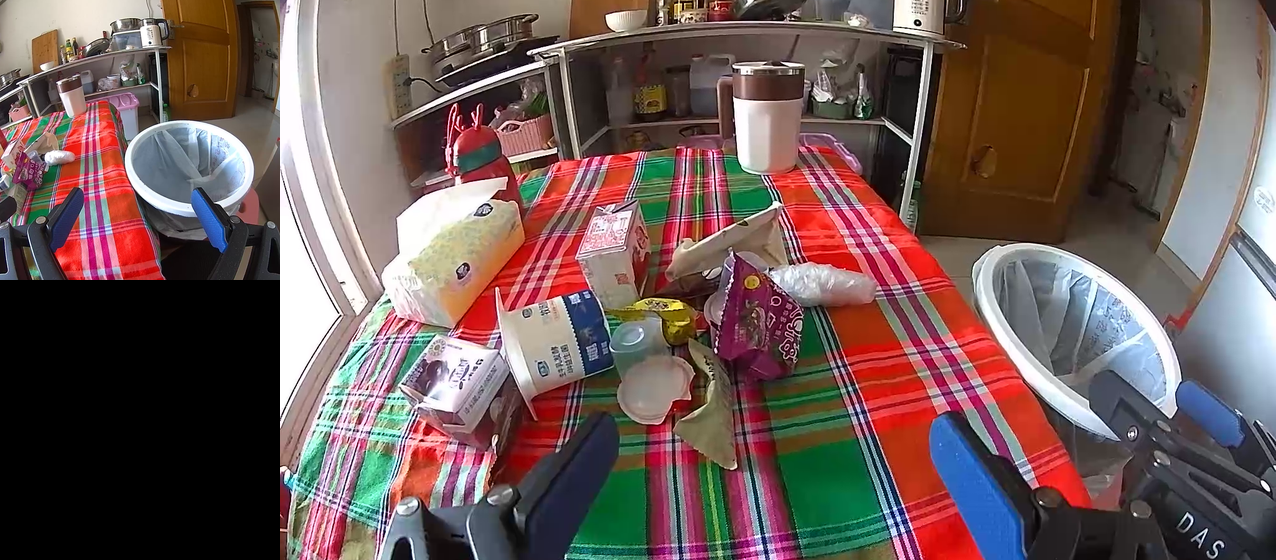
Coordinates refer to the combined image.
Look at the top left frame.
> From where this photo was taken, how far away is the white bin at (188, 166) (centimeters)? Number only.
37.0
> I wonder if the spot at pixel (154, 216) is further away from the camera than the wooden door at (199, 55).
No.
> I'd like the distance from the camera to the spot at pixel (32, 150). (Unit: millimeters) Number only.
253
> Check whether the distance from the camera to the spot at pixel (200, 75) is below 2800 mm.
Yes.
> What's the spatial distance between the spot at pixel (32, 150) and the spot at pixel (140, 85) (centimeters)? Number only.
115.2
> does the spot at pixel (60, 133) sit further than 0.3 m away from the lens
Yes.
